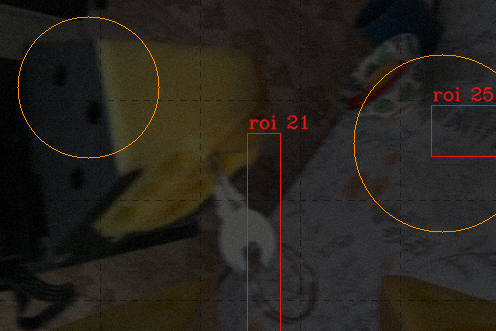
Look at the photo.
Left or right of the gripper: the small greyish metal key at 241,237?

left

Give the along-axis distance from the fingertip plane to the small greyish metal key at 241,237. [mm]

25

